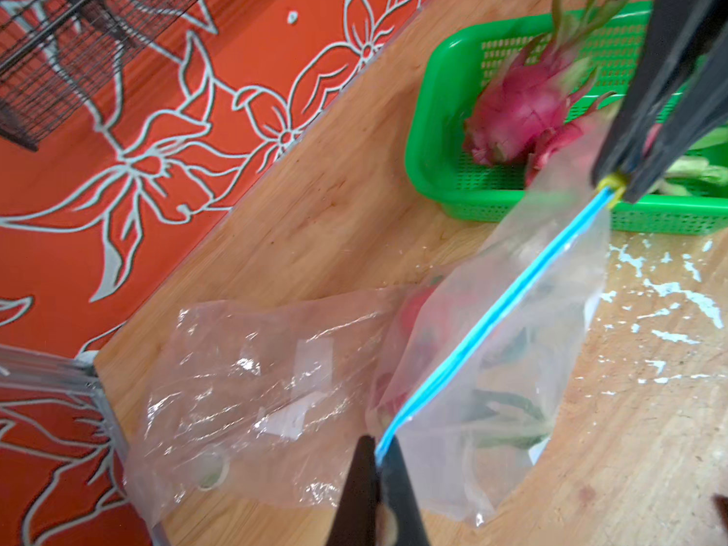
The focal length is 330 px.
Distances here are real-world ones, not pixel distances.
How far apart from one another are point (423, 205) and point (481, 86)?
0.645ft

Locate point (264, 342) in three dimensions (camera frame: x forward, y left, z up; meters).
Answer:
(0.451, 0.135, -0.088)

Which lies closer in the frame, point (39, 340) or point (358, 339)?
point (358, 339)

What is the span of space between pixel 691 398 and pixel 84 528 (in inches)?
25.24

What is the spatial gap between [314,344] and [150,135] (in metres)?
0.352

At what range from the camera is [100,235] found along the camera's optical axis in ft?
1.548

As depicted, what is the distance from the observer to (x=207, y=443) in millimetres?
422

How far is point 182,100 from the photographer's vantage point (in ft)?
1.512

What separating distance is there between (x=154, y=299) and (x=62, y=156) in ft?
0.746

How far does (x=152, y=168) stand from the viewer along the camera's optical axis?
18.72 inches

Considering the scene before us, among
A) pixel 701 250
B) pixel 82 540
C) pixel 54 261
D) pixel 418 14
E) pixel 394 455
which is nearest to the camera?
pixel 394 455

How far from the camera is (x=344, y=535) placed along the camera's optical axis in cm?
6.3

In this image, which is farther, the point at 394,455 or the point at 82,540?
the point at 82,540

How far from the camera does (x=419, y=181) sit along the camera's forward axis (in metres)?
0.368

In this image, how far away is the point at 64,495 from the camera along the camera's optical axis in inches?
15.61

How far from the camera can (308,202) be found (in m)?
0.526

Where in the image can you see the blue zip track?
[497, 308]

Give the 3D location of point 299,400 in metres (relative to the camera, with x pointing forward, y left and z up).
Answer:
(0.404, 0.078, -0.145)
